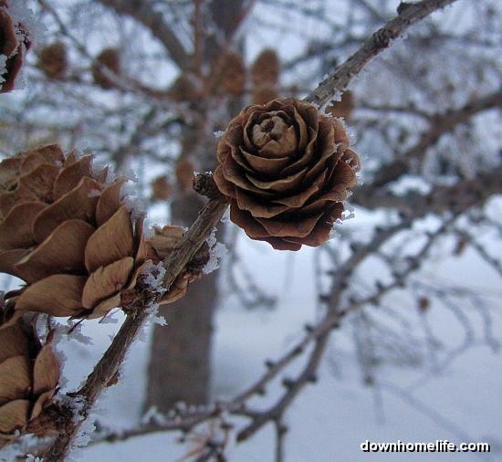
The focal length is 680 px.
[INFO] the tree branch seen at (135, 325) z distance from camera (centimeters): 11.9
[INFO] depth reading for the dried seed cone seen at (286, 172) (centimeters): 11.8
